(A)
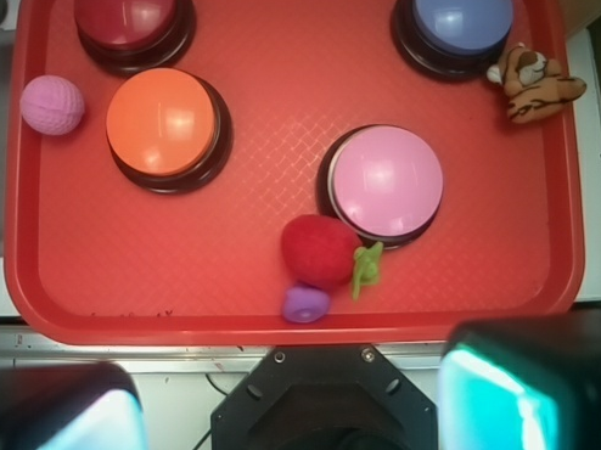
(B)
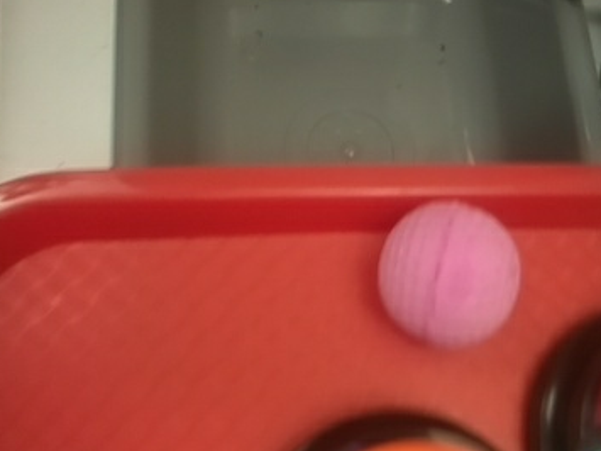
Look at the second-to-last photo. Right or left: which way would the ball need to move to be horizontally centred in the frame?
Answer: Right
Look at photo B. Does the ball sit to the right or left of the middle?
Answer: Right
